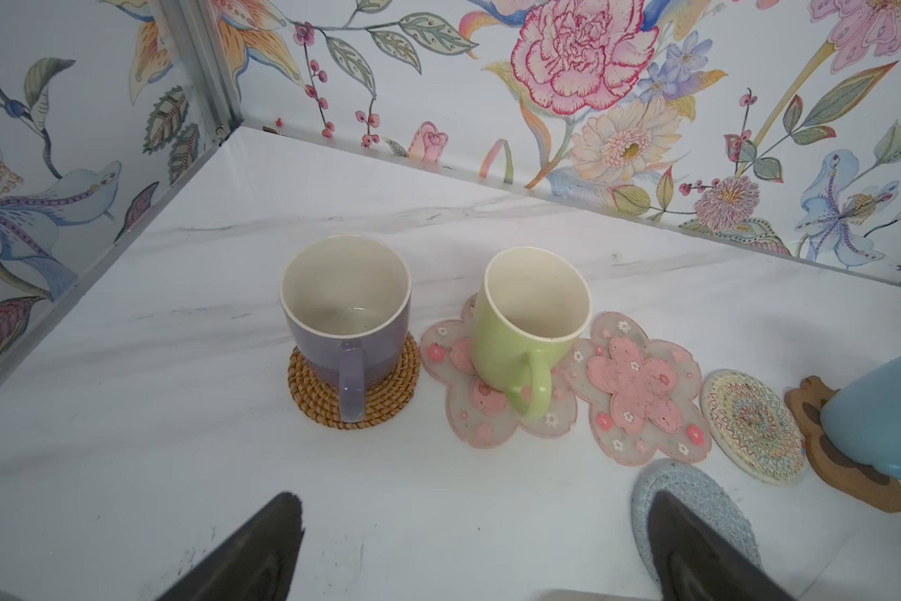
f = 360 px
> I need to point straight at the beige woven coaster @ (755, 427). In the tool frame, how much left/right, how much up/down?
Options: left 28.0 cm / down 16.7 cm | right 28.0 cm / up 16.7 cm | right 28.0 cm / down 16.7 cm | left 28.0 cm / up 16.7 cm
right 28.0 cm / down 16.7 cm
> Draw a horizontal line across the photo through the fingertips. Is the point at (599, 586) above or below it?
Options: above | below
below
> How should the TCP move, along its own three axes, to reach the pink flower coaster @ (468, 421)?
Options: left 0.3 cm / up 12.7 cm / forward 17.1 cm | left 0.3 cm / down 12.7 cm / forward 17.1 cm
left 0.3 cm / down 12.7 cm / forward 17.1 cm
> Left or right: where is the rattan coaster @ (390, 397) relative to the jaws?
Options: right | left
left
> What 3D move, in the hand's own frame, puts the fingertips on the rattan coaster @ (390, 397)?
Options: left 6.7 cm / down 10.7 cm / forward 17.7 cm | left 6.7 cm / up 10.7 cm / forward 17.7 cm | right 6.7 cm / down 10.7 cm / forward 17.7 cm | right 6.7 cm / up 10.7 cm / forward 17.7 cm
left 6.7 cm / down 10.7 cm / forward 17.7 cm
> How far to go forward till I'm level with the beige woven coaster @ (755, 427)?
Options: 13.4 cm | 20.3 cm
20.3 cm
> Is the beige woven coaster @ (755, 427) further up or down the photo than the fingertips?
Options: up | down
up
